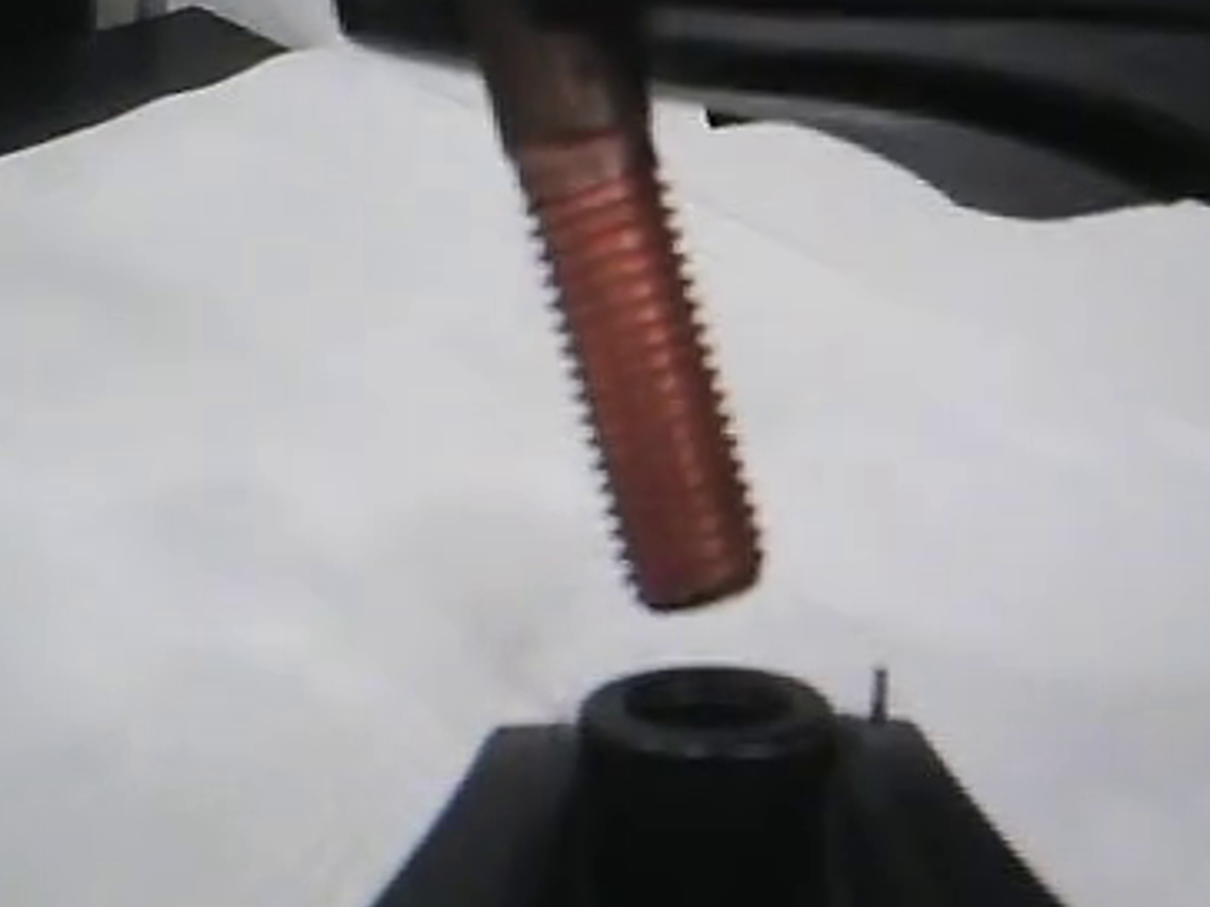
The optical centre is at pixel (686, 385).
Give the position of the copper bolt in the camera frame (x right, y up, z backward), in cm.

(-0.3, 0.1, -10.8)

